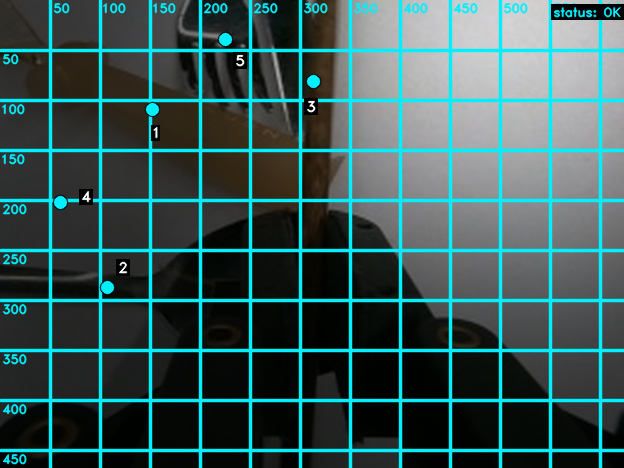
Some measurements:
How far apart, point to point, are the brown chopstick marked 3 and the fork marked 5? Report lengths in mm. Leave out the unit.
37

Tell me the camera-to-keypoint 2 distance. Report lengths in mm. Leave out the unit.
114

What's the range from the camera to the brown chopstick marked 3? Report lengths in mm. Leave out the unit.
130

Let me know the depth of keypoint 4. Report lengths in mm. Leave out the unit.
121

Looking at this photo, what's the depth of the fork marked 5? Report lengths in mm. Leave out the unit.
149

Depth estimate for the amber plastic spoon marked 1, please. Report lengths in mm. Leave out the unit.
125

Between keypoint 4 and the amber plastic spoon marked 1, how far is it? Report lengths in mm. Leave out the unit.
32

